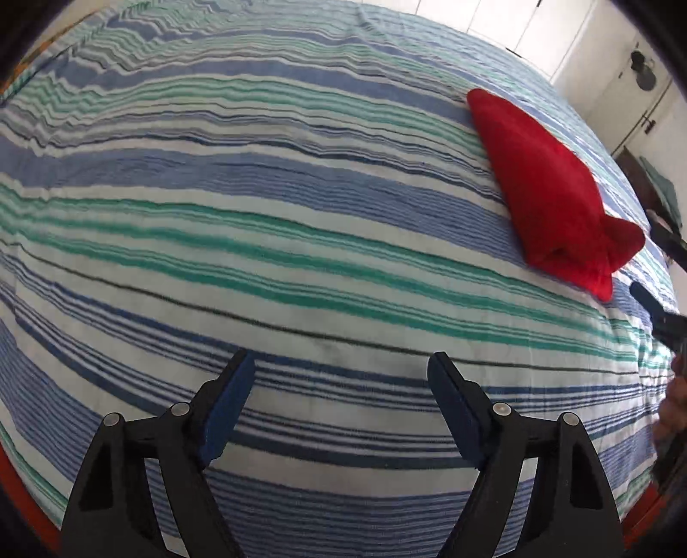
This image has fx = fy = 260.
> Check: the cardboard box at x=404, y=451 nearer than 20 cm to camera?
Not in frame
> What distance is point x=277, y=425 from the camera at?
11.9 cm
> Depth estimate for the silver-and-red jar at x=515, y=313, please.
Not visible
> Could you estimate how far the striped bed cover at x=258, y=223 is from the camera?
16.8 cm
